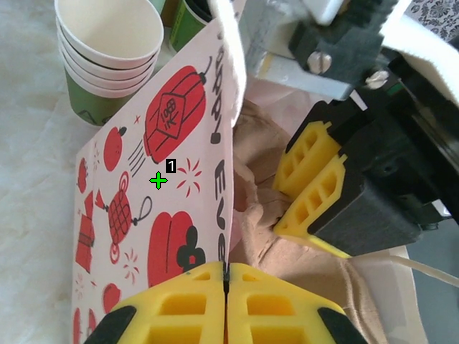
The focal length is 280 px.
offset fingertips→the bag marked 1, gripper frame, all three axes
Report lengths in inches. 1.4 left / 0.3 up / 2.2 forward
